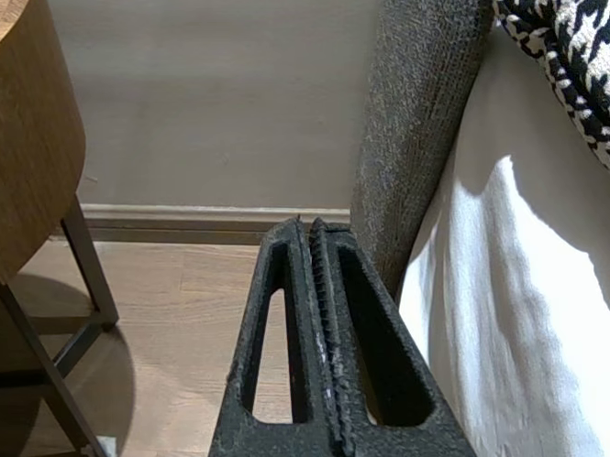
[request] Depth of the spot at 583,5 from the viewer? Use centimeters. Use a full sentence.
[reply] Along the camera's viewing axis, the spot at 583,5 is 24.7 centimetres out.
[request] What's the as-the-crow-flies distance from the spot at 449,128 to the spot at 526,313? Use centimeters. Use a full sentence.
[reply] The spot at 449,128 and the spot at 526,313 sit about 14.7 centimetres from each other.
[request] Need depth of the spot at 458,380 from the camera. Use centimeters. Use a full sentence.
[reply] The estimated depth of the spot at 458,380 from the camera is 39.1 centimetres.
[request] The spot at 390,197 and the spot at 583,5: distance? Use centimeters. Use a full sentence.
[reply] Measured point to point, the spot at 390,197 and the spot at 583,5 are 23.7 centimetres apart.
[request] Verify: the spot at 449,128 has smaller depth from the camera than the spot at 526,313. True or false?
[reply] false
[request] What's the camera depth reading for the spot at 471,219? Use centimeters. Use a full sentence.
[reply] The distance between the camera and the spot at 471,219 comes out to 37.5 centimetres.
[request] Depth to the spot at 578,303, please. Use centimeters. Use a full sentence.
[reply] The spot at 578,303 lies at roughly 27.3 centimetres from the camera.
